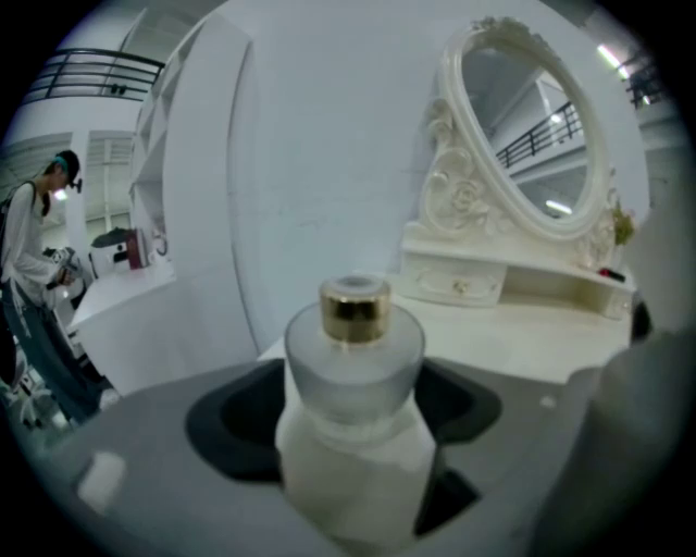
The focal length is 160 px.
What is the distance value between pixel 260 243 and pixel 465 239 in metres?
0.602

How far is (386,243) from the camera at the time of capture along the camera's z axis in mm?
405

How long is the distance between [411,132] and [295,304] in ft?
2.005

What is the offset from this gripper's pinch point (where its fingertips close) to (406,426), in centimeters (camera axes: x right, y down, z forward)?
(4.3, 8.0, 0.3)

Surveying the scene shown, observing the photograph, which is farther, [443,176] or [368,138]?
[368,138]

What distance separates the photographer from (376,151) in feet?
1.120

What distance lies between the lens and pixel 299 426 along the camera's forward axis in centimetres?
9.1

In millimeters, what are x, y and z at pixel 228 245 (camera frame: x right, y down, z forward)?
(-466, -130, 550)

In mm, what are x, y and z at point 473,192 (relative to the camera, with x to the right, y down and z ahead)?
(253, -176, 264)

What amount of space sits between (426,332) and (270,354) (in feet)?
0.622

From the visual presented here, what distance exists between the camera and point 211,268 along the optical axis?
493 millimetres

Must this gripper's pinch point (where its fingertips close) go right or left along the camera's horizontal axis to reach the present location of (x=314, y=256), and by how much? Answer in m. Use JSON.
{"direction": "left", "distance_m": 0.109}

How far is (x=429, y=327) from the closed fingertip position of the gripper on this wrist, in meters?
0.138

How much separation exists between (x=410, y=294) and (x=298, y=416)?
236 millimetres

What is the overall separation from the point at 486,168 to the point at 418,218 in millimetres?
188

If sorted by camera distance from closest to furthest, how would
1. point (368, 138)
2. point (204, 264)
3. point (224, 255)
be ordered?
point (368, 138)
point (204, 264)
point (224, 255)

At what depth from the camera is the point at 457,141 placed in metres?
0.242

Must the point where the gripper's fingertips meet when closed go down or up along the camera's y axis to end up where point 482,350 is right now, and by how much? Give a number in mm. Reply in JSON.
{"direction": "down", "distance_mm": 32}

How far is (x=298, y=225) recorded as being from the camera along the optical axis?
1.519 feet

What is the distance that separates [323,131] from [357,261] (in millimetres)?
379

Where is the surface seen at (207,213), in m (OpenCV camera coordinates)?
(-0.494, -0.227, 0.445)

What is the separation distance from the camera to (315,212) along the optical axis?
43.6 cm

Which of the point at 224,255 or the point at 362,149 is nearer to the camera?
the point at 362,149

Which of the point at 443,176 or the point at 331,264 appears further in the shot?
the point at 331,264

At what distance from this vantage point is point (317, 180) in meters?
0.406

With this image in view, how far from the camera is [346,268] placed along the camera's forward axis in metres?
0.457

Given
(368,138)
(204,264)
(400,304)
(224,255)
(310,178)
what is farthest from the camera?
(224,255)
